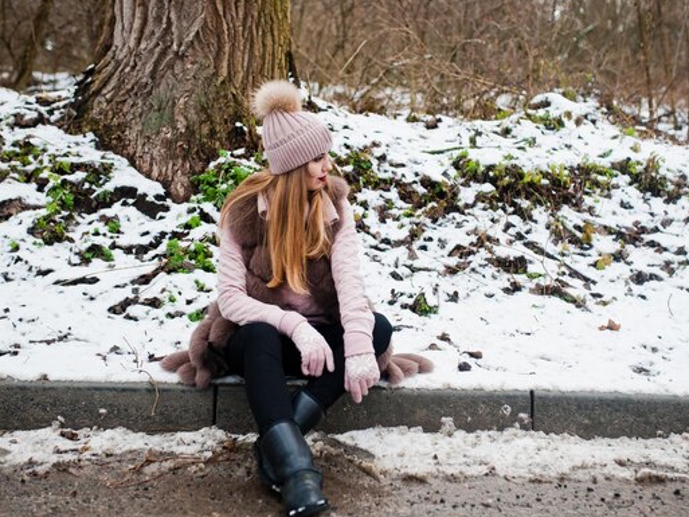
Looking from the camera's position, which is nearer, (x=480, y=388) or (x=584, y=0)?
(x=480, y=388)

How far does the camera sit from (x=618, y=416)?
3.34 m

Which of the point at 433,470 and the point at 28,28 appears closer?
the point at 433,470

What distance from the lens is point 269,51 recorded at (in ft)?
17.7

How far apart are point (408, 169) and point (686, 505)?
11.0ft

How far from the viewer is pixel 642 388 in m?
3.38

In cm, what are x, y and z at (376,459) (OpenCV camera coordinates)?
(15, 91, 312)

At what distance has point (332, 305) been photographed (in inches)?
134

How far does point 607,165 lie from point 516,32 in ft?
10.5

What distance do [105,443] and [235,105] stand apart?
9.37 ft

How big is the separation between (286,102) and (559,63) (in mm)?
5988

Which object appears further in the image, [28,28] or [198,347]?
[28,28]

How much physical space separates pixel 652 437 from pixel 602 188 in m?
2.76

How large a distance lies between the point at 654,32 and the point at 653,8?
1.68 feet

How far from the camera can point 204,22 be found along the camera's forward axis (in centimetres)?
504

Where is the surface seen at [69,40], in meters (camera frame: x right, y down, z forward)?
(-4.48, -3.54, 11.33)

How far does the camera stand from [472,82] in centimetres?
702

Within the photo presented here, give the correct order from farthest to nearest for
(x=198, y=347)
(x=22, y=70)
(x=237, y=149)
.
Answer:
1. (x=22, y=70)
2. (x=237, y=149)
3. (x=198, y=347)

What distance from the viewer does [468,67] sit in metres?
7.68

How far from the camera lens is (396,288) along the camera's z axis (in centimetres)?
456

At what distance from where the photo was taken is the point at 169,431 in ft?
11.2

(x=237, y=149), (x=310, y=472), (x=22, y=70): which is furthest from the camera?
(x=22, y=70)

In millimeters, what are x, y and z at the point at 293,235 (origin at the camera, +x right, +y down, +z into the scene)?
(-237, -106, 3225)
